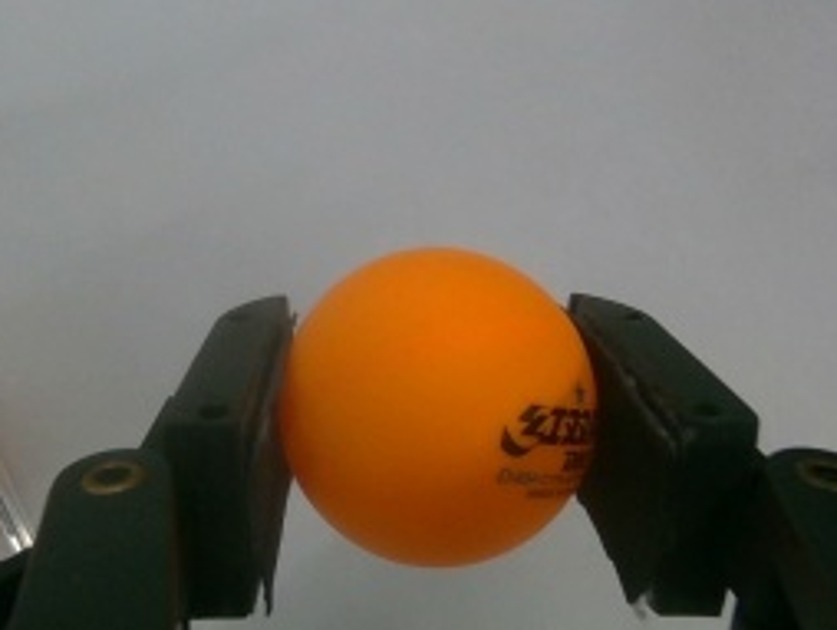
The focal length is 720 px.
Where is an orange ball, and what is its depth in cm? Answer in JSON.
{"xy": [439, 387], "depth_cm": 6.8}
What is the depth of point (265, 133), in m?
0.25
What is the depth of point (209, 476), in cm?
7.2
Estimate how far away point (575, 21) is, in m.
0.32
